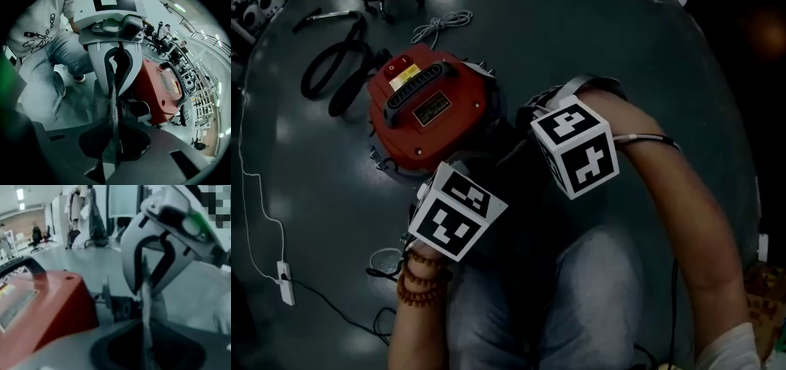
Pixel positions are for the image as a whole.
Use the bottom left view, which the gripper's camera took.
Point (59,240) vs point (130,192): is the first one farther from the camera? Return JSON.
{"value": true}
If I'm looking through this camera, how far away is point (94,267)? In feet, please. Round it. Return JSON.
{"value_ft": 4}
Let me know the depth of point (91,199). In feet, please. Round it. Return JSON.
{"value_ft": 5}
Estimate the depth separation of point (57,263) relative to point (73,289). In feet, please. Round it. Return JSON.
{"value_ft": 4}
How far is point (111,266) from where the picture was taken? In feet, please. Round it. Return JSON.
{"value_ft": 4}
